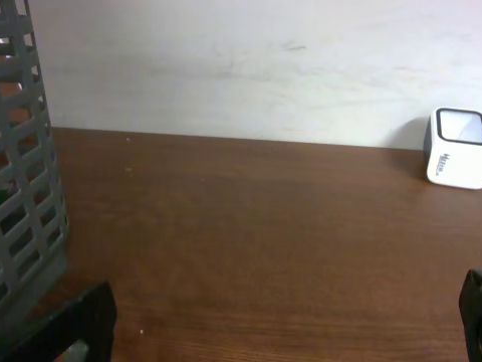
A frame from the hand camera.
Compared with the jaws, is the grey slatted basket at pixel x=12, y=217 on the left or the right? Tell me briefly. To reach the grey slatted basket at pixel x=12, y=217, the hand has to go left.
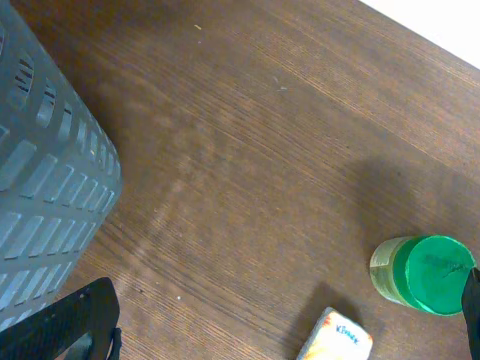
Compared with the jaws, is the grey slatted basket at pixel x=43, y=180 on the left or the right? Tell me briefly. To reach the grey slatted basket at pixel x=43, y=180, the hand has to go left.
